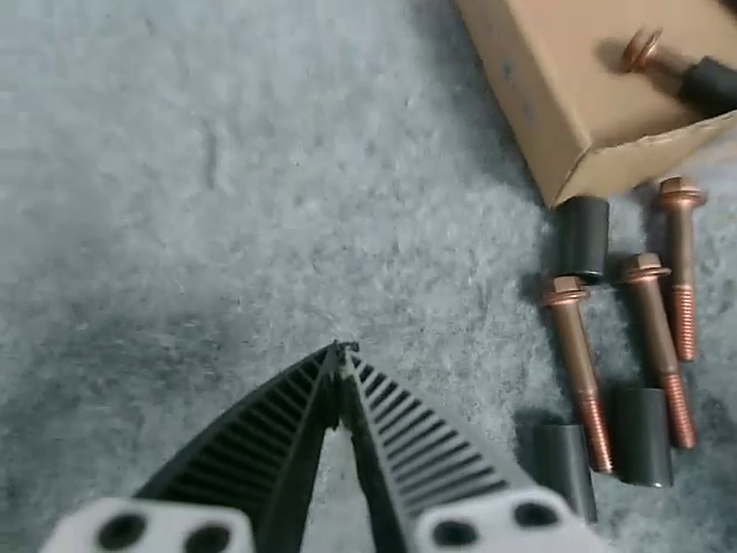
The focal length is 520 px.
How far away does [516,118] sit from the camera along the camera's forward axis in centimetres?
23.1

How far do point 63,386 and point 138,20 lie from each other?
0.664ft

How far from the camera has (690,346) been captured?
201 mm

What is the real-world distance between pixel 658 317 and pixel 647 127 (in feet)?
0.298

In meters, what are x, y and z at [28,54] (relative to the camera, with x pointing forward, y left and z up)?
(0.293, 0.193, 0.126)

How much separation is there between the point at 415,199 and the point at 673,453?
14.5cm

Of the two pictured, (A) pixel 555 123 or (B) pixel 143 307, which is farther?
(B) pixel 143 307

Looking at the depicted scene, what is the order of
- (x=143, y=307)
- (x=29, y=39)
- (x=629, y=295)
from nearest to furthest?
(x=629, y=295), (x=143, y=307), (x=29, y=39)

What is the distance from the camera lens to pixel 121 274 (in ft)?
0.796

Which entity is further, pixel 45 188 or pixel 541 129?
pixel 45 188

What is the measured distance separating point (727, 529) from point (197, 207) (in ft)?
0.833

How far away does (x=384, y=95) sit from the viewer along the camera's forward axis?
0.259 metres

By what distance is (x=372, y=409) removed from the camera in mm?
106

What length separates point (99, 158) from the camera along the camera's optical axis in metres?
0.264

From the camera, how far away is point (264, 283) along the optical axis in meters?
0.234

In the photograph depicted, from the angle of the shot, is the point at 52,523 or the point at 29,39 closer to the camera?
the point at 52,523

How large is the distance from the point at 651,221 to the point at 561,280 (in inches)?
2.16

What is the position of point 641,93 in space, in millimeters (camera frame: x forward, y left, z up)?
(241, -127, 85)

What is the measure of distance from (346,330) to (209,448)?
132 millimetres

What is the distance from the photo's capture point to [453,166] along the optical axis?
24.3 centimetres

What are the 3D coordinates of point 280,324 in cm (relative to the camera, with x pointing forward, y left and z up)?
(22.7, 3.9, -2.1)

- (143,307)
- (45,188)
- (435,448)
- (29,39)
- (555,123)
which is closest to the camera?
(435,448)

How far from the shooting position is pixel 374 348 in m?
0.220
